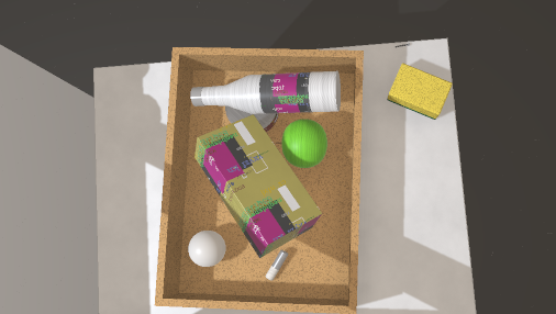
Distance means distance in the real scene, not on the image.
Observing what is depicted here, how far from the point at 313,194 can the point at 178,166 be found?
22.2 cm

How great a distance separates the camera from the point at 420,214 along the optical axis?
0.755m

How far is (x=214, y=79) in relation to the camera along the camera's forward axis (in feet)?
2.740

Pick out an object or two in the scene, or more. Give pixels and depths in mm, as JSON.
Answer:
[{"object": "sponge", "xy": [419, 91], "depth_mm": 754}, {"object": "ball", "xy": [207, 248], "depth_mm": 731}, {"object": "bottle", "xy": [275, 93], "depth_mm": 713}]

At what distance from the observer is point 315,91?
2.288ft

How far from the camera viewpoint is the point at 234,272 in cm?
77.5

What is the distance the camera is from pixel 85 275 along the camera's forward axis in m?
0.953

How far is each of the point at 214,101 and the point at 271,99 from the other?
9.8cm

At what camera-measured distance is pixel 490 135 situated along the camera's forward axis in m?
1.518

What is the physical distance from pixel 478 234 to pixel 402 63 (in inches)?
35.35

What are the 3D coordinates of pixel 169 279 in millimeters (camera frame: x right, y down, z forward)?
(-166, 190, 740)

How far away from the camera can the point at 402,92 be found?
2.483ft

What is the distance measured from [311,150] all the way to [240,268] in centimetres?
23.0

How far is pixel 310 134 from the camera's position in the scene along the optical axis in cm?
72.1

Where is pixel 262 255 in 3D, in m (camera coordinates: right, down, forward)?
(-0.022, 0.141, 0.677)
